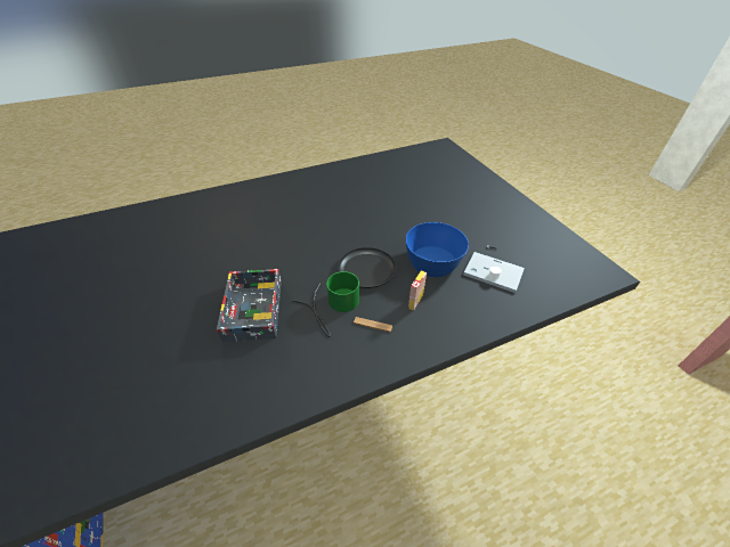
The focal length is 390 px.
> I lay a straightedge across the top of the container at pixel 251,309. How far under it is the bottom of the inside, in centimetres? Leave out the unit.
3.8
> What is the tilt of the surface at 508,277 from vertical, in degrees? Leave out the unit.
90
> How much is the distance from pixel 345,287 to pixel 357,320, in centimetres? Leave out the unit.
10.4
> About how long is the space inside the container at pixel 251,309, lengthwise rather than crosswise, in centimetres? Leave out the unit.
16.0
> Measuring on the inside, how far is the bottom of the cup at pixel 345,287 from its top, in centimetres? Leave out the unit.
5.6
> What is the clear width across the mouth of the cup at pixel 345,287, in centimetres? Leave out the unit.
6.9
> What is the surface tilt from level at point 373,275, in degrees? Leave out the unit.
0
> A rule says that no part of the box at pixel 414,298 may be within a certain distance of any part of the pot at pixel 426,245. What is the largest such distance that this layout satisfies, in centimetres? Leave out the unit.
4.7
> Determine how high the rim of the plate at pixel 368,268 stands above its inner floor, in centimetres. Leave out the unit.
1.2
